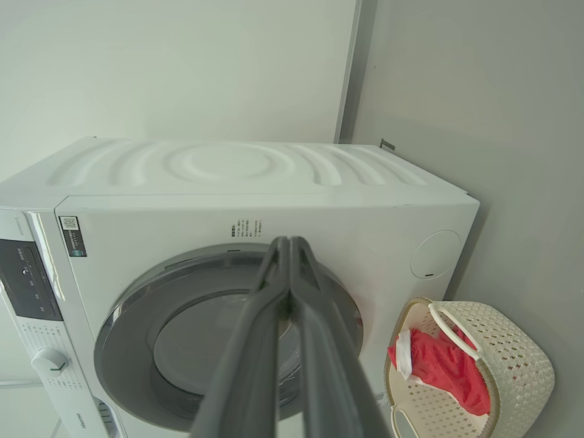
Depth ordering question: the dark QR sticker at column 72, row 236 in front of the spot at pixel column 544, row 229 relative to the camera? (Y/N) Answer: Y.
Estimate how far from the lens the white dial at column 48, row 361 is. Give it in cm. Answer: 46.7
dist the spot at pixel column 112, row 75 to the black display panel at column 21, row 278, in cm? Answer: 67.3
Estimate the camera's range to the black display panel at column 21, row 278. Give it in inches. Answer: 16.3
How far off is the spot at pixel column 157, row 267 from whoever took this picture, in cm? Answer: 43.2
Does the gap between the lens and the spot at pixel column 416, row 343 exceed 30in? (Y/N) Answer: N.
